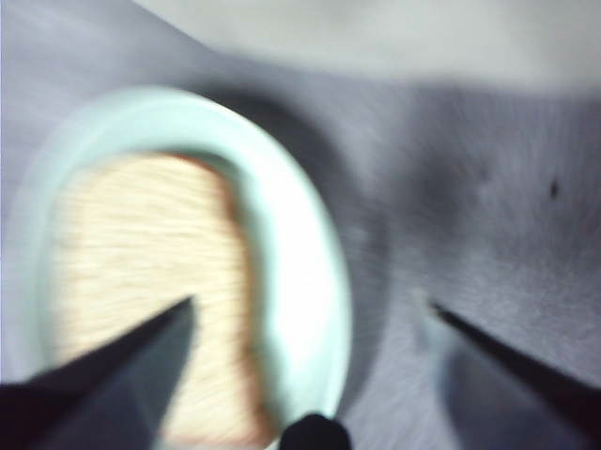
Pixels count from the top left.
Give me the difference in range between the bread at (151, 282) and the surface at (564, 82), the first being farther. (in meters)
0.053
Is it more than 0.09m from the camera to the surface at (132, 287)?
yes
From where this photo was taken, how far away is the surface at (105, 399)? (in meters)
0.083
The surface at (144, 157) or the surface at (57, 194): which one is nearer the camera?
surface at (144, 157)
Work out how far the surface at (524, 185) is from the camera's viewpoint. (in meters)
0.153
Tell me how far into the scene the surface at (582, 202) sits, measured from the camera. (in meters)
0.146
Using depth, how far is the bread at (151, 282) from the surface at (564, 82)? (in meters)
0.187
